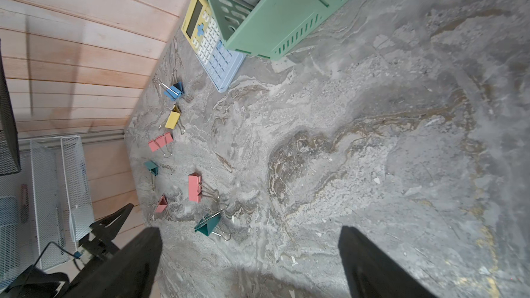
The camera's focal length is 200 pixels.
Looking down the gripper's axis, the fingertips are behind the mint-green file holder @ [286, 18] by 0.150 meters.
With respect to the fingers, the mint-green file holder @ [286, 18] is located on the right.
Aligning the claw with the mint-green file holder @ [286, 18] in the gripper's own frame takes 0.032 meters right and 0.087 meters up.
